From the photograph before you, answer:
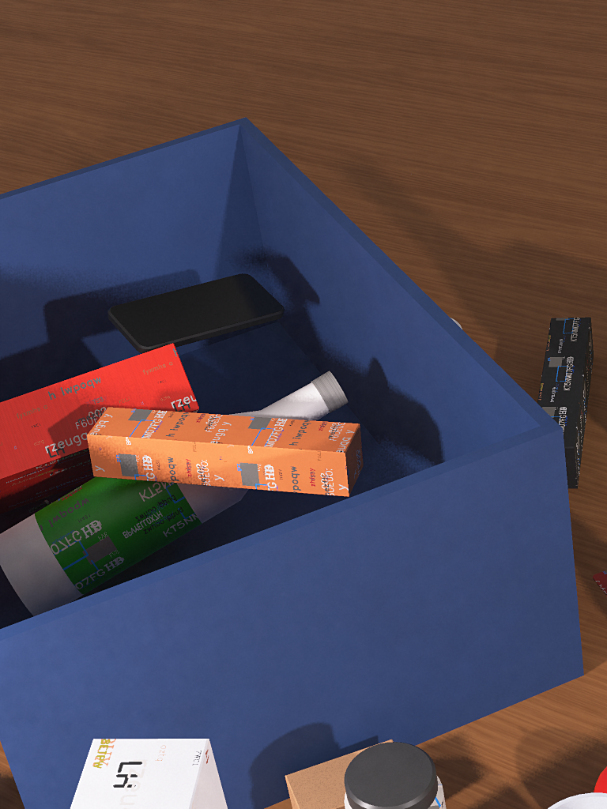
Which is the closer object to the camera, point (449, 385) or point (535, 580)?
point (535, 580)

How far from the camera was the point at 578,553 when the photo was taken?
4.307 ft

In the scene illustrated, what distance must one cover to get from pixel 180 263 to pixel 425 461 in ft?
1.219

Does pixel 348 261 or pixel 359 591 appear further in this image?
pixel 348 261

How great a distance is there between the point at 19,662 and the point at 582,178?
102.8 cm

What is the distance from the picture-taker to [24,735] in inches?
40.76

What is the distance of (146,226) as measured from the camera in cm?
156.4

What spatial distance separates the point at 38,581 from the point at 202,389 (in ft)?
1.133

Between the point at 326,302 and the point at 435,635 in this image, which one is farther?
the point at 326,302

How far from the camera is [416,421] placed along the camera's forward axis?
4.397 feet

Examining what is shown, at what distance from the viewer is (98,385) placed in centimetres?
136.1

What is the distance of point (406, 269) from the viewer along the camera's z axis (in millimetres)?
1720

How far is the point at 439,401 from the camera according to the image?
126.9cm

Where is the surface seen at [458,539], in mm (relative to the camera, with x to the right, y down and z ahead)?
(102, 89, 1093)

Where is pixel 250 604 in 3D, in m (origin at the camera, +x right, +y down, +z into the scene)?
(-0.034, 0.126, 1.053)

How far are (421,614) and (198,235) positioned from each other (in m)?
0.591

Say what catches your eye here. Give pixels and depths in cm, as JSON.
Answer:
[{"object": "phone", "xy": [195, 313], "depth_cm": 142.8}]

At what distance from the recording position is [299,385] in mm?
1568
